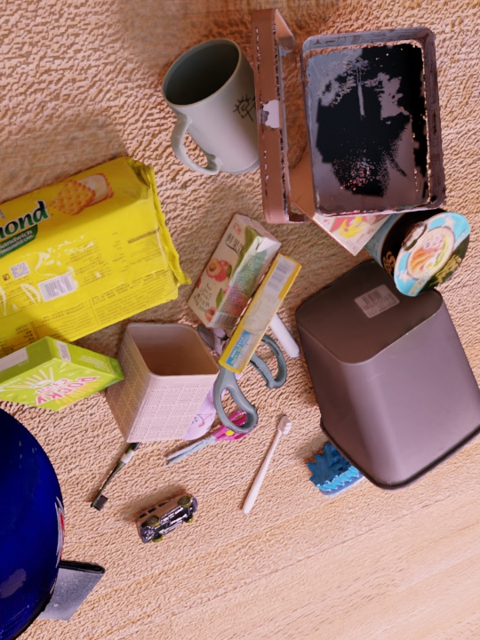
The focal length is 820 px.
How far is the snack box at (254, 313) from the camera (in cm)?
92.8
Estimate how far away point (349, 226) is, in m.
0.878
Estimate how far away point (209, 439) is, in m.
1.080
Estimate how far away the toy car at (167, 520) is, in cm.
110.5
